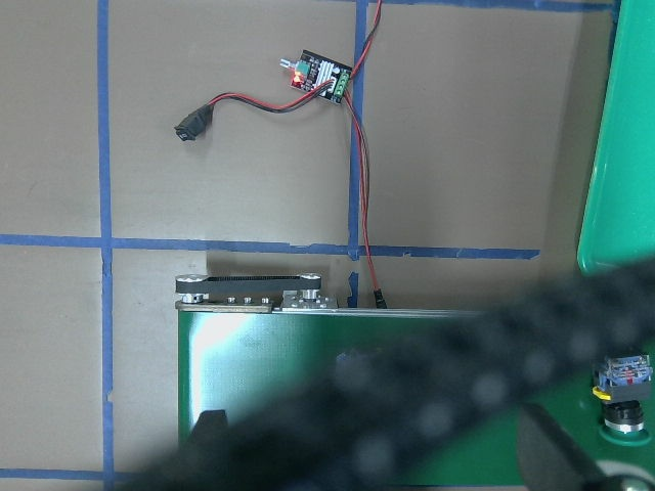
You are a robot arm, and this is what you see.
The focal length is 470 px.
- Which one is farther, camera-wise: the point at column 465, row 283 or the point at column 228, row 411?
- That would be the point at column 465, row 283.
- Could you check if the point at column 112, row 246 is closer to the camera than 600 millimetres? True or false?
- True.
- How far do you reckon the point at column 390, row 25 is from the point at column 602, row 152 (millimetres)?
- Looks like 231 millimetres.
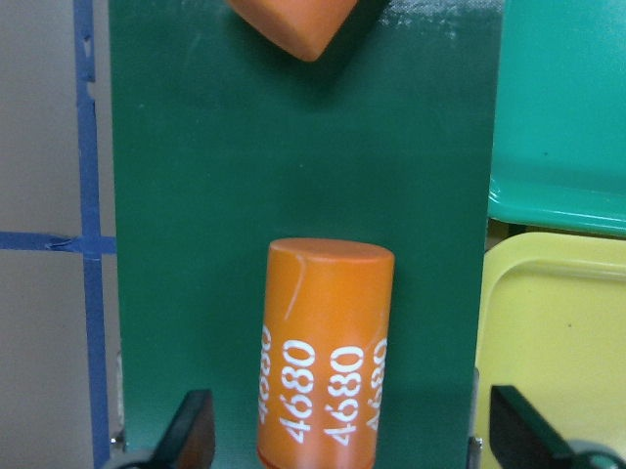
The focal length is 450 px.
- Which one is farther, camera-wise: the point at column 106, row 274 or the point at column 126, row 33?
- That would be the point at column 106, row 274.
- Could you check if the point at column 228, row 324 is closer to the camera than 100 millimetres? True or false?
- False.
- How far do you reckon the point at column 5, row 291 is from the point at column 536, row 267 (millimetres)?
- Looks like 292 millimetres.
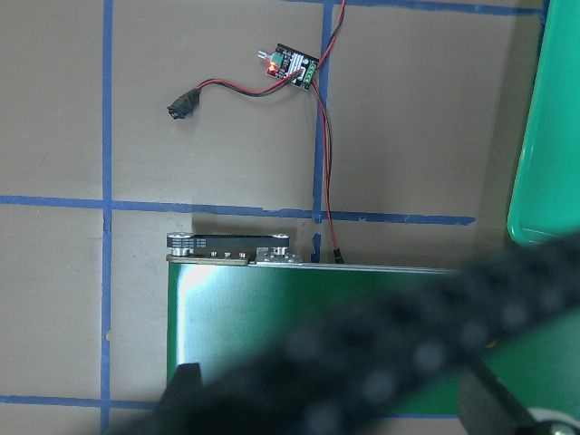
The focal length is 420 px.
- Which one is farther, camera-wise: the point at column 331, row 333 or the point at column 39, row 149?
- That would be the point at column 39, row 149.
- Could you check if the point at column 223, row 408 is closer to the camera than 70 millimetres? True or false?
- False.
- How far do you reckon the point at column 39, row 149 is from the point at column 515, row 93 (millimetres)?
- Looks like 541 millimetres.
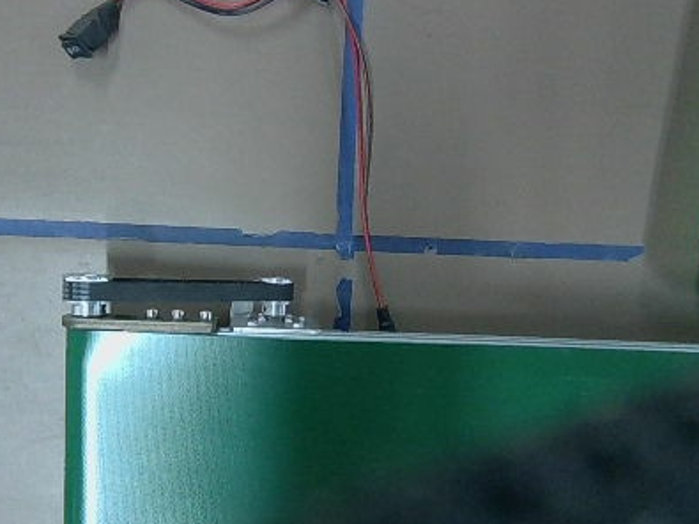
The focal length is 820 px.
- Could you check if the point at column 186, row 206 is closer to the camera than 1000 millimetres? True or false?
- True.
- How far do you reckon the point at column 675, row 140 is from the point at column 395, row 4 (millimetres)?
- Looks like 189 millimetres.
